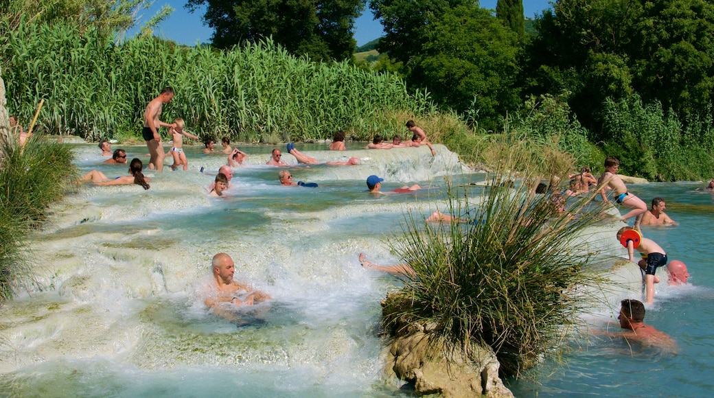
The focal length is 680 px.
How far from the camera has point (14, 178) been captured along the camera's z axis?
7.33 m

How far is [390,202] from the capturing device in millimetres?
10352

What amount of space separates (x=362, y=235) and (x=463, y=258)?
3.23 m

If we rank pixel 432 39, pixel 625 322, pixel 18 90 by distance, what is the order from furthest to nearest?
pixel 432 39 → pixel 18 90 → pixel 625 322

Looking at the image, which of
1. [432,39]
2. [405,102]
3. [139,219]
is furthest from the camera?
[432,39]

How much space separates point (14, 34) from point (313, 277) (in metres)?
12.8

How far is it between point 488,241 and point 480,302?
451 mm

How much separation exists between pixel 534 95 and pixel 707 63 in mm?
6412

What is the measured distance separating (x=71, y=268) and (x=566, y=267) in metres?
4.69

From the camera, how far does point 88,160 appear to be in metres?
13.9

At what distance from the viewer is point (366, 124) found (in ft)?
64.6

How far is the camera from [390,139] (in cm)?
1912

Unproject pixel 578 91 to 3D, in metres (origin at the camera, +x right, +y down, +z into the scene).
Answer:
(8.31, -4.03, 25.52)

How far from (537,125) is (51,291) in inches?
717

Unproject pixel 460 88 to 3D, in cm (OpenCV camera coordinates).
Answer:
(400, -429, 2628)

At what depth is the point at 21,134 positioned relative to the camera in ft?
32.6

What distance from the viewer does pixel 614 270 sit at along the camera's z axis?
7184 millimetres

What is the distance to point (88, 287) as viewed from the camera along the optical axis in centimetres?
644

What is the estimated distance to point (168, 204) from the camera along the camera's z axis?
960cm

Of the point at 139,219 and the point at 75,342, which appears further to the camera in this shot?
the point at 139,219

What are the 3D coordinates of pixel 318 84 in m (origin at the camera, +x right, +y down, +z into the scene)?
(-1.09, -3.27, 19.45)

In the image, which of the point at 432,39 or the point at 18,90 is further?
the point at 432,39

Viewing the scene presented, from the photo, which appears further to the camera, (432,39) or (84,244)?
(432,39)
